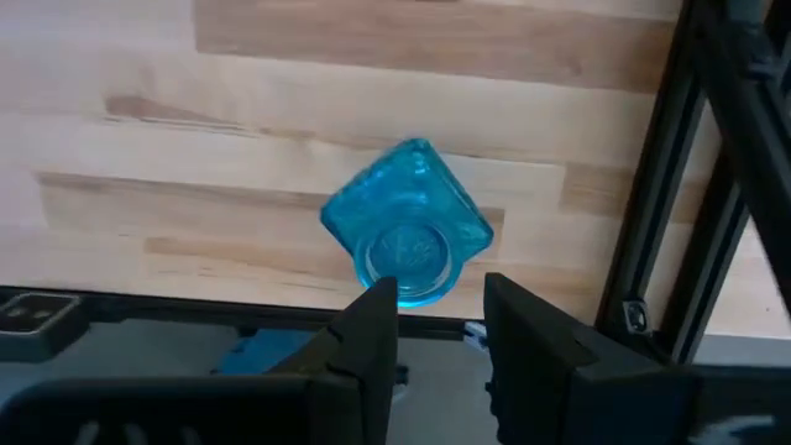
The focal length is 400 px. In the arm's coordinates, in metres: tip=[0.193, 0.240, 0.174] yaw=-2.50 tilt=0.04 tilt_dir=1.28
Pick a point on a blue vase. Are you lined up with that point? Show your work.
Blue vase: pixel (402, 216)
Going straight down, the gripper lands at: (431, 192)
Gap right in the image ~ -0.013 m
Gap up in the image ~ -0.008 m
Image right, in the arm's axes = (cos(yaw), sin(yaw)) = (cos(-2.50), sin(-2.50)) = (-0.801, -0.598)
Image up, in the arm's axes = (-sin(yaw), cos(yaw)) = (0.598, -0.801)
Move = gap right * image right + gap up * image up = -0.013 * (-0.801, -0.598) + (-0.008) * (0.598, -0.801) = (0.006, 0.014) m
Target = tip + move = (0.193, 0.240) + (0.006, 0.014) = (0.199, 0.254) m
Length of the move = sqrt(0.006**2 + 0.014**2) = 0.015 m
Lined up (within 0.02 m)? 0.015 < 0.02, so yes
